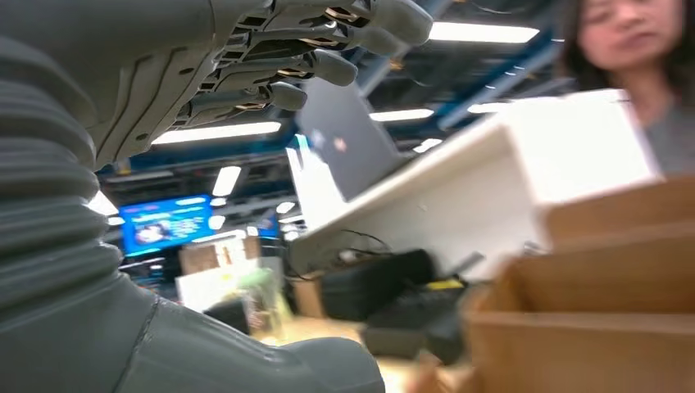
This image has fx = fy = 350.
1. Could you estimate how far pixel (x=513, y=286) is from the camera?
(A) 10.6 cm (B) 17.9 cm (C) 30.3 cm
B
